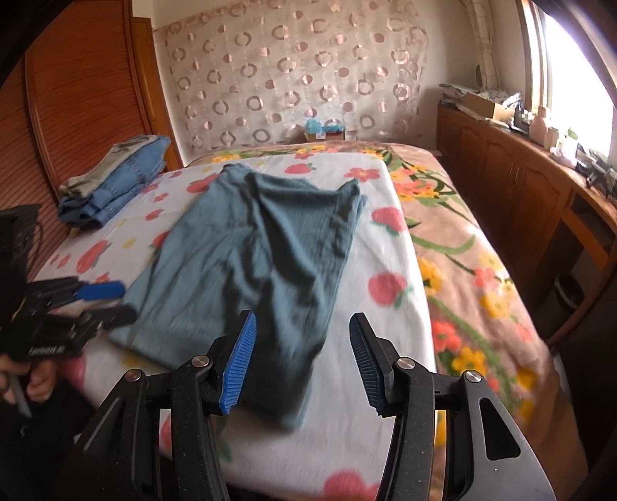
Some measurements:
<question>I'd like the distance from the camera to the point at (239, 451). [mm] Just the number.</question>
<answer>99</answer>
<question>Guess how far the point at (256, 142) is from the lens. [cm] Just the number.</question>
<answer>200.8</answer>
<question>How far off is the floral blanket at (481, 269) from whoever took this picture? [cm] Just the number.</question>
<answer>48.8</answer>
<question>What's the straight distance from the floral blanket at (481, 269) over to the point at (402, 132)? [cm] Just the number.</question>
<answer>170.8</answer>
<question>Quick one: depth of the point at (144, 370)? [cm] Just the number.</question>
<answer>14.0</answer>
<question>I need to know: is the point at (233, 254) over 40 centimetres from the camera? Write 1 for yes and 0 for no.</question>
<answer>0</answer>
